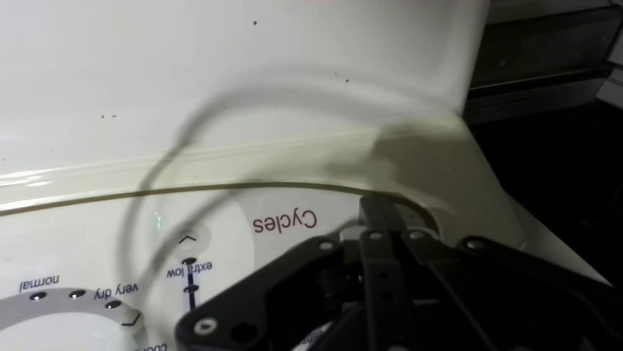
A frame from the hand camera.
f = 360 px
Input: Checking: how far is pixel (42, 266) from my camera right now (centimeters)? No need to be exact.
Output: 15cm
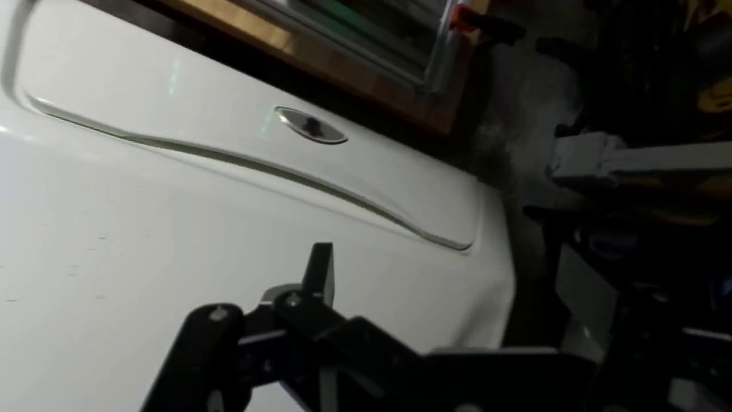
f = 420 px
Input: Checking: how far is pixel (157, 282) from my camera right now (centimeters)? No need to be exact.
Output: 38cm
